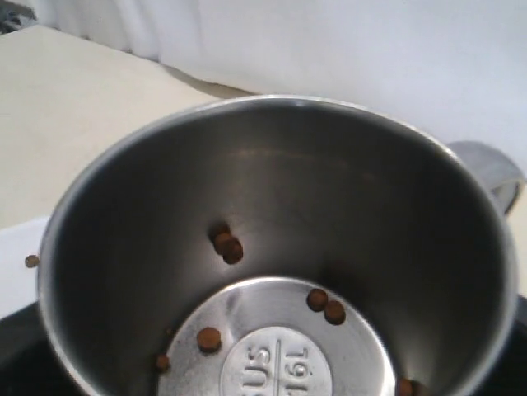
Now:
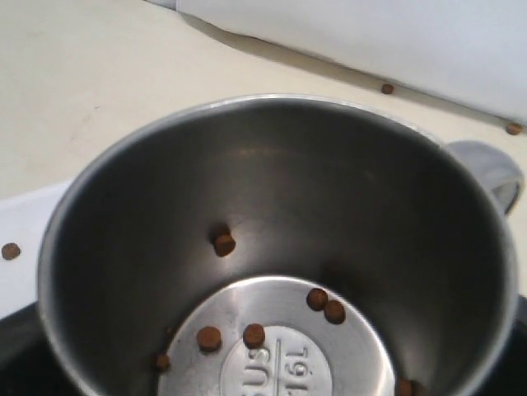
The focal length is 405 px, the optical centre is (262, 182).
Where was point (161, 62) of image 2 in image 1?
[145, 108]
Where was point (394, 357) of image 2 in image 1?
on the gripper
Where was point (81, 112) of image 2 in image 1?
[76, 153]
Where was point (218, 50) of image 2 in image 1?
[195, 97]
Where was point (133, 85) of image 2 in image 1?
[121, 128]
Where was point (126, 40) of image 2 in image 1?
[115, 89]
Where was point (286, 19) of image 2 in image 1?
[250, 71]
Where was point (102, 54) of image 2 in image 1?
[94, 102]
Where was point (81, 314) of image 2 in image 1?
on the gripper
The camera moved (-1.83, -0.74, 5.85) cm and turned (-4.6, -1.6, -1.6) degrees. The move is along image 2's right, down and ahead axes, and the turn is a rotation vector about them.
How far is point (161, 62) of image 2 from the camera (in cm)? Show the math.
Same point in image 1: (145, 108)
Lens distortion: small
Corrected for the turn = (145, 108) rotated by (4.6, 1.6, 1.6) degrees = (158, 71)
Disparity in y = 71 − 62 = 9 px, too small to triangulate
Depth ≈ 38.6 cm
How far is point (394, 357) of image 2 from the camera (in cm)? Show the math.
Same point in image 1: it moves with the camera, so can't triangulate
Depth ≈ 9.6 cm
